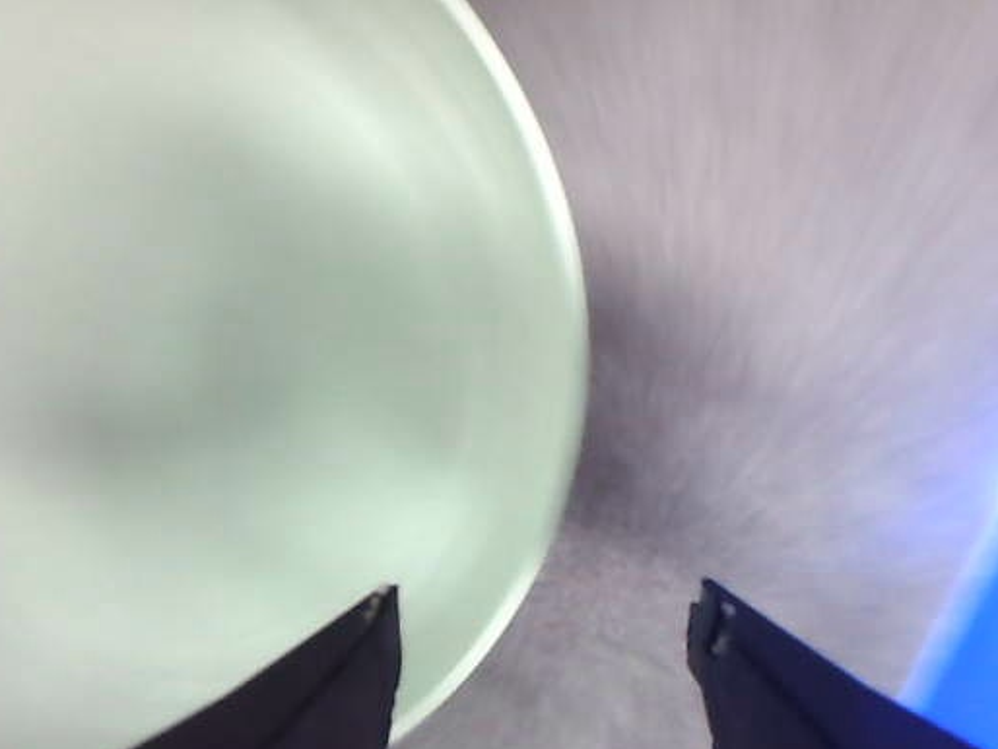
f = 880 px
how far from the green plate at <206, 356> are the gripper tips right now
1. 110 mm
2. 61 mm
1. 110 mm
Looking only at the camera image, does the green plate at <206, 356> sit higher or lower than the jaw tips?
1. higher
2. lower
1. higher
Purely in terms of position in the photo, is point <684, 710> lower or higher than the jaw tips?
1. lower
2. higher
1. lower
